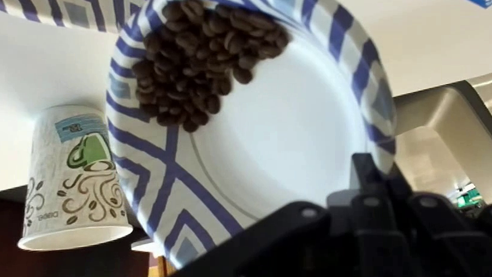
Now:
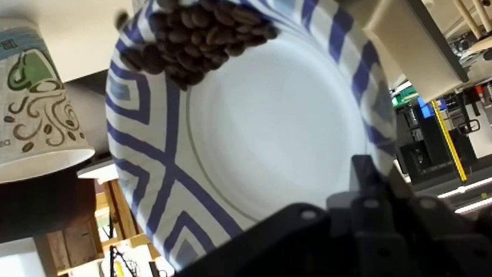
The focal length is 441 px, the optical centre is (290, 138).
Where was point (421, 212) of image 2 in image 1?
on the gripper
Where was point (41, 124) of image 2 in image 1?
[87, 200]
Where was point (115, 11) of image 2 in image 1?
hidden
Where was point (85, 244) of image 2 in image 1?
out of view
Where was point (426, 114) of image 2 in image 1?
out of view
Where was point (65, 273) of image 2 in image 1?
out of view
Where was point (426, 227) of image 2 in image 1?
on the gripper
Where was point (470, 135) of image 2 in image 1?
out of view
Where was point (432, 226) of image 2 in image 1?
on the gripper
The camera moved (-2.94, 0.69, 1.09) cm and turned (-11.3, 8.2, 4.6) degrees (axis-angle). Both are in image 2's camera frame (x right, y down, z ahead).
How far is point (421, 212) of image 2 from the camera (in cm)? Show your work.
In image 1: it moves with the camera, so can't triangulate
Depth by eye ≈ 12.2 cm
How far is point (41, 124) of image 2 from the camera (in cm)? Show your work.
In image 1: (87, 200)
Lens distortion: small
Without the rotation = (87, 200) rotated by (11.3, -8.2, -4.6) degrees = (10, 134)
Disparity in x = 10 − 41 = -31 px
Pixels from centre = 10 − 290 = -280 px
Depth = (focal length × move right − pixels from centre × move ahead) ÷ disparity = (441 × (-2.94) − (-280) × 1.09) ÷ (-31) = (-1296.54 − (-305.2)) ÷ (-31) = -991.34 ÷ (-31) = 32.0 cm
